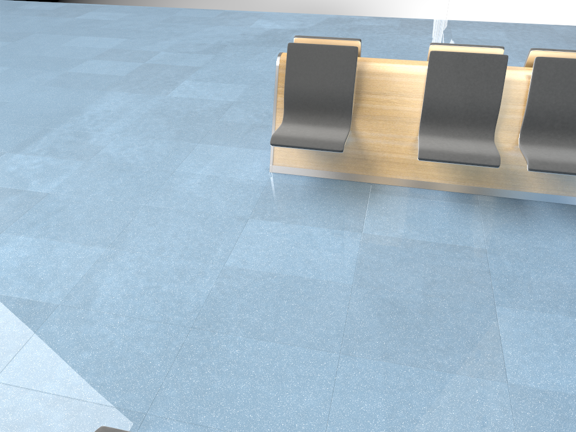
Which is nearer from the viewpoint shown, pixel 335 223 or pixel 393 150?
pixel 335 223

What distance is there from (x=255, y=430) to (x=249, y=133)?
284 centimetres

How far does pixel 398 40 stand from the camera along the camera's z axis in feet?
22.5

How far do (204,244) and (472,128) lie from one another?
1943mm

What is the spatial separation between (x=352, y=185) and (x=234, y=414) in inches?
77.9

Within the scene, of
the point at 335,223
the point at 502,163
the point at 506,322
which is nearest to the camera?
the point at 506,322

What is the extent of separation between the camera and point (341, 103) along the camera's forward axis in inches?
137

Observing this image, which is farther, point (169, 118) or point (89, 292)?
point (169, 118)

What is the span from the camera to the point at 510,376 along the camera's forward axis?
221 centimetres

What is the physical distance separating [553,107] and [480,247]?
1.06 metres

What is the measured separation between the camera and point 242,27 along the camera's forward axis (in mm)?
7513

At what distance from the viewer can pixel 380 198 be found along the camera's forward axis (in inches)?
136

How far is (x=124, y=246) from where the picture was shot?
9.90ft

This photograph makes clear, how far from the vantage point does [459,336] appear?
241cm

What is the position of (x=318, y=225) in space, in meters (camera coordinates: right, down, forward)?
(0.19, 0.06, 3.19)

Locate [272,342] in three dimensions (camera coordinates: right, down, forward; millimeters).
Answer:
(-74, 604, 2387)

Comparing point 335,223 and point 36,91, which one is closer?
point 335,223

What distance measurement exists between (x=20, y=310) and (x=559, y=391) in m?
2.60

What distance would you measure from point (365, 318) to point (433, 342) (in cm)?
34

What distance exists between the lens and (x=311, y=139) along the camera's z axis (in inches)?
130

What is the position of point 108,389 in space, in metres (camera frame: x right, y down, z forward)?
(-0.78, 0.75, 2.17)

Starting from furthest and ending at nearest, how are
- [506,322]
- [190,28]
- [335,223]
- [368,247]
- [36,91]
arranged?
1. [190,28]
2. [36,91]
3. [335,223]
4. [368,247]
5. [506,322]

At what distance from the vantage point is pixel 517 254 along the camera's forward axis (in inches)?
115
